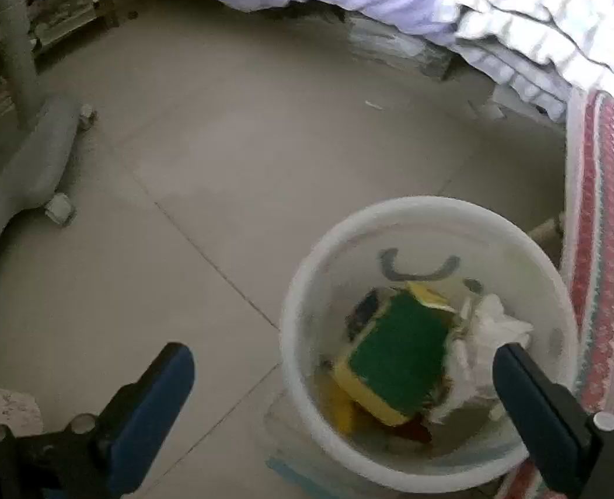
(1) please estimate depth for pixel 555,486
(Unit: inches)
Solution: 2.2
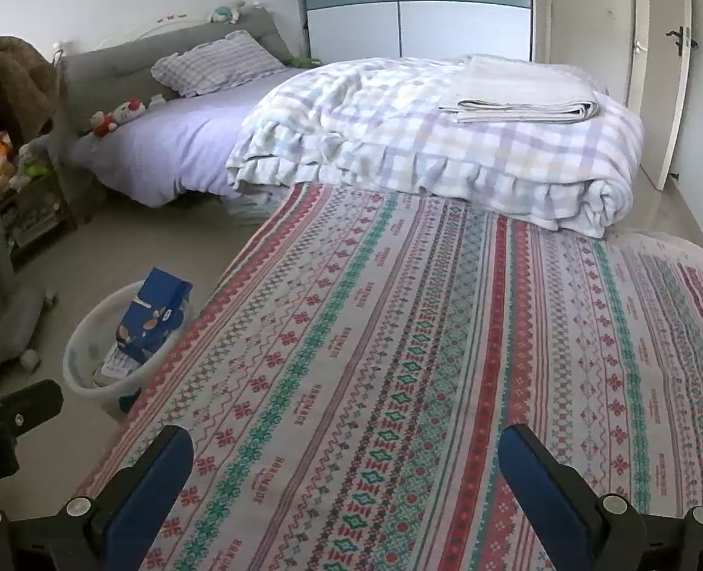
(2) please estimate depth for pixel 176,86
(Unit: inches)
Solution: 56.2
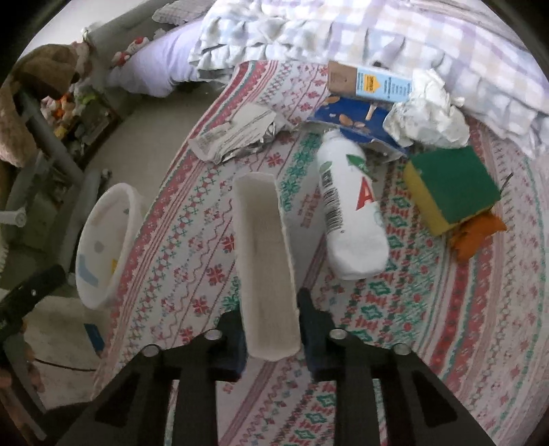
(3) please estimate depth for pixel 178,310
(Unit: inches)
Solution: 6.1
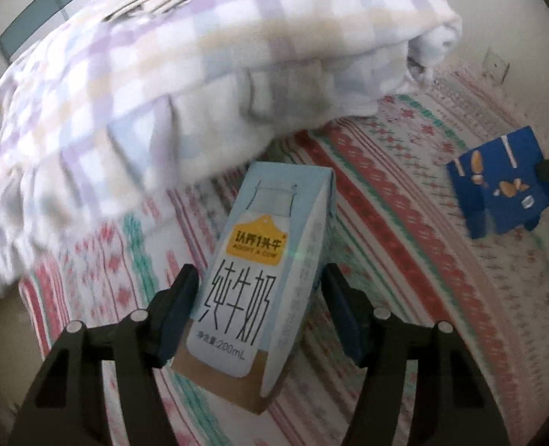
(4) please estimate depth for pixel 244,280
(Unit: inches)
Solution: 4.1
